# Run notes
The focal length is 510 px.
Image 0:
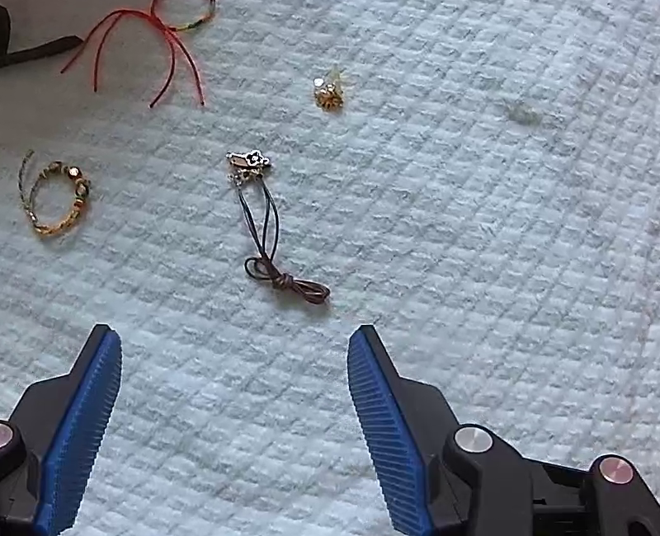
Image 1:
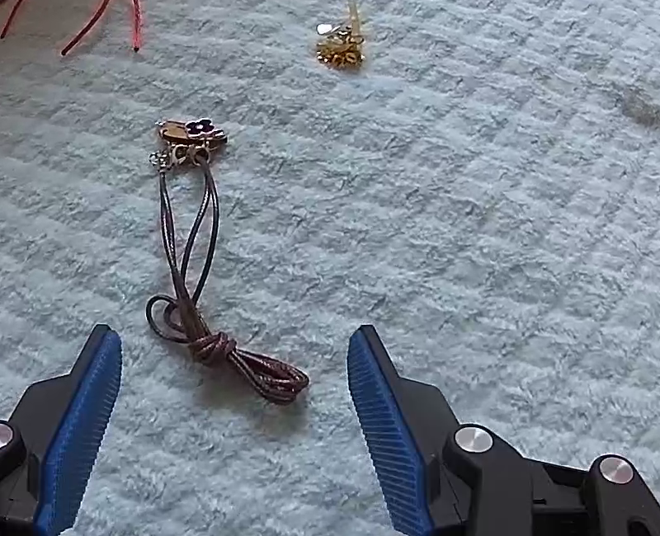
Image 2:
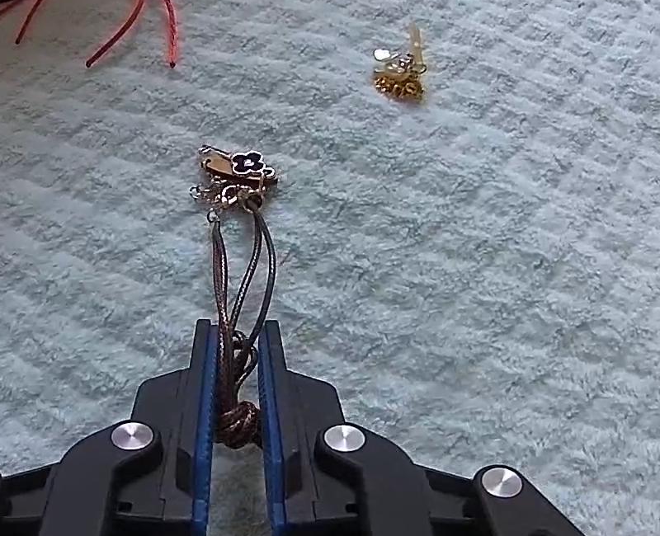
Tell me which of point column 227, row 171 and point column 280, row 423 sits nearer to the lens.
Of the two, point column 227, row 171 and point column 280, row 423, the one nearest the camera is point column 280, row 423.
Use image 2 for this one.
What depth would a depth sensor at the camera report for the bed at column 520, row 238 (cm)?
The distance between the lens and the bed at column 520, row 238 is 15.9 cm.
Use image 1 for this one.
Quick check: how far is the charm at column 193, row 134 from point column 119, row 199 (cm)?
The segment joining the charm at column 193, row 134 and point column 119, row 199 has a length of 3.6 cm.
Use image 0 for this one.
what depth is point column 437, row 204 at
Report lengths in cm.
Point column 437, row 204 lies at roughly 32.4 cm from the camera.
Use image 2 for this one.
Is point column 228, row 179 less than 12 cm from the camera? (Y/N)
N
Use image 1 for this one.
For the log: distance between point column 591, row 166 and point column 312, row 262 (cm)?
Measured in 3D, the distance from point column 591, row 166 to point column 312, row 262 is 11.7 cm.
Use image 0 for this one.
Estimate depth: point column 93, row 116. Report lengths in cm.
Point column 93, row 116 sits 32.1 cm from the camera.
